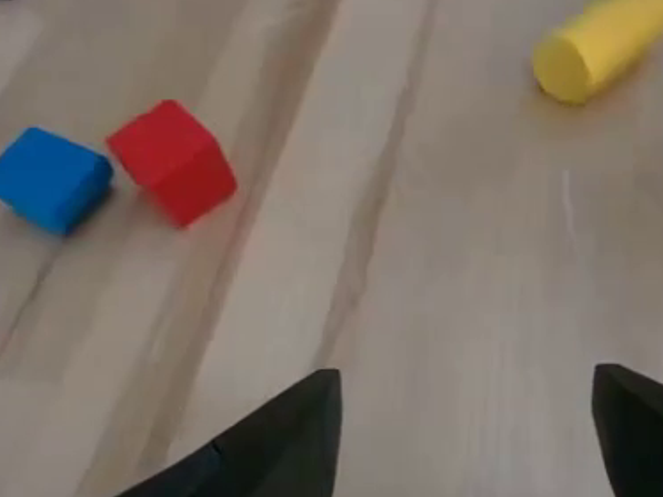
Q: Horizontally, relative to the red cube at (167, 149), is the blue cube at (48, 176) left or right in the picture?
A: left
Q: To reach the red cube at (167, 149), which way would the yellow block at (605, 39) need to slide across the image, right or left?
A: left
Q: Considering only the image's vertical axis, to reach the yellow block at (605, 39), which way does the blue cube at (48, 176) need to move?
A: up
Q: In the camera image, is the yellow block at (605, 39) up or down from the red cube at (167, 149)?
A: up
Q: Would you say the red cube at (167, 149) is narrower than 7 cm? Answer yes or no.
A: Yes
Q: Is the blue cube at (48, 176) too wide for a 1.6 cm grip? Answer yes or no.
A: Yes
